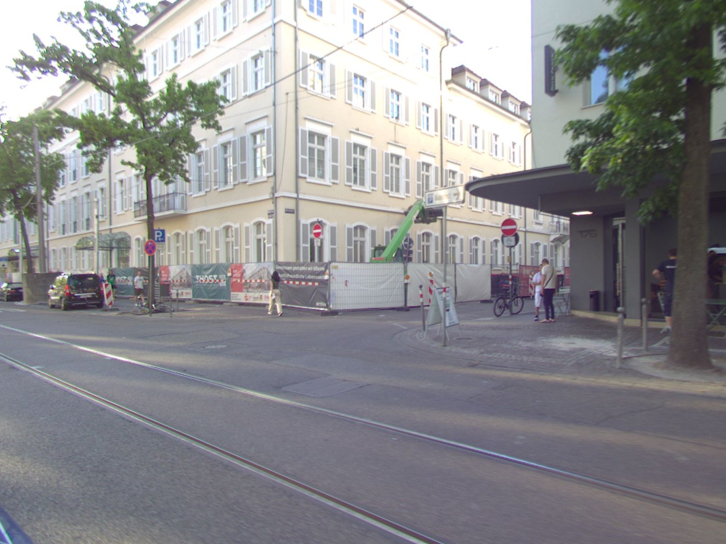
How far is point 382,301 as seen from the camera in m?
19.3

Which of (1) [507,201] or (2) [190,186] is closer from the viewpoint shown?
(1) [507,201]

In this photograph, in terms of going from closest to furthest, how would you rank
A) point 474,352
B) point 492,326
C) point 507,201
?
1. point 474,352
2. point 492,326
3. point 507,201

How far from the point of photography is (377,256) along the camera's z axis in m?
23.1

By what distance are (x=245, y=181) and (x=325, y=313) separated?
25.3 feet

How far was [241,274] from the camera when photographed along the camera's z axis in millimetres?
22433

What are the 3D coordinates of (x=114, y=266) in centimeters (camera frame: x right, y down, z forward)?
(-1737, -38, 3450)

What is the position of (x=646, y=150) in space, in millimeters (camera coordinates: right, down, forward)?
(4358, -1814, 7337)

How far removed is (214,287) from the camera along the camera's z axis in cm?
2394

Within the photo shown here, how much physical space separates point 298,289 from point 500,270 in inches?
805

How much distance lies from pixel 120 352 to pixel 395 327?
7163 mm

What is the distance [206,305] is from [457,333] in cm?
1713

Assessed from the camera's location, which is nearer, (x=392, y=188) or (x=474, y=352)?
(x=474, y=352)

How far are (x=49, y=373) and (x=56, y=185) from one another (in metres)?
32.1

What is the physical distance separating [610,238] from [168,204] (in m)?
23.6

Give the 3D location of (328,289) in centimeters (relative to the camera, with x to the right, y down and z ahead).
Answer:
(-129, 62, 1825)

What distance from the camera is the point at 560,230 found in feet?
145

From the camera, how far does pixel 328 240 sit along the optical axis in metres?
23.2

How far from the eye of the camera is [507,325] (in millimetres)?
13481

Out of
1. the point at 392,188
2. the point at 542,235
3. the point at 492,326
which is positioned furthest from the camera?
the point at 542,235

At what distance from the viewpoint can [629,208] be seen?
12.8 metres

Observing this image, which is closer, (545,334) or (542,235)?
(545,334)

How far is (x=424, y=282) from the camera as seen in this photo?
20.6 m
